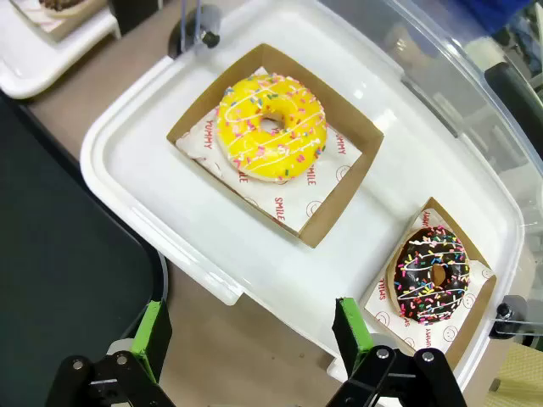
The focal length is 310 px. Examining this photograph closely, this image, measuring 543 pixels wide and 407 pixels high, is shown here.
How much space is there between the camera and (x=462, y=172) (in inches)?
12.85

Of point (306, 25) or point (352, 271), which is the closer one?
point (352, 271)

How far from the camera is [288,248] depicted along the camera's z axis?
0.26 metres

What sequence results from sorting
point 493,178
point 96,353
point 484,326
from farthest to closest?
point 493,178 > point 484,326 > point 96,353

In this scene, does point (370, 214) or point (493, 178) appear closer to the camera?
point (370, 214)

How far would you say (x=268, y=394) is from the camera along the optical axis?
0.778 ft

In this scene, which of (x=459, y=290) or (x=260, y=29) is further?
(x=260, y=29)

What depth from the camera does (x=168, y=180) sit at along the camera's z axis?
24.4cm

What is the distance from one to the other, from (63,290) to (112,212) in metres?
0.08

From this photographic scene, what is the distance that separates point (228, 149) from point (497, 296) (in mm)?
347

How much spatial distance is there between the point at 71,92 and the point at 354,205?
29.7 cm

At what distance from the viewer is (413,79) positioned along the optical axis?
300 millimetres

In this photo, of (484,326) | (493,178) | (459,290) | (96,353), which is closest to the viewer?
(96,353)

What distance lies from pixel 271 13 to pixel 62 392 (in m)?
0.37

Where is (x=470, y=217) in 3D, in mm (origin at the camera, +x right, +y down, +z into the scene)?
(240, 9, 317)

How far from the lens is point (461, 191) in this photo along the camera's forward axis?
32.0 cm

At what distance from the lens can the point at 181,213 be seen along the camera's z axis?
9.54 inches

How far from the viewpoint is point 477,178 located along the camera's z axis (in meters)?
0.33

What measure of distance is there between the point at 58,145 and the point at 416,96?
1.221 feet

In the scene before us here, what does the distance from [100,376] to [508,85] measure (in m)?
0.19

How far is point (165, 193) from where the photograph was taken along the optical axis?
24.1 centimetres

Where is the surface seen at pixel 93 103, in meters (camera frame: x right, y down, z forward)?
(-0.167, -0.099, 0.242)

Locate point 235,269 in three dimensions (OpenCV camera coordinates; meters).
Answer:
(-0.030, 0.048, 0.246)
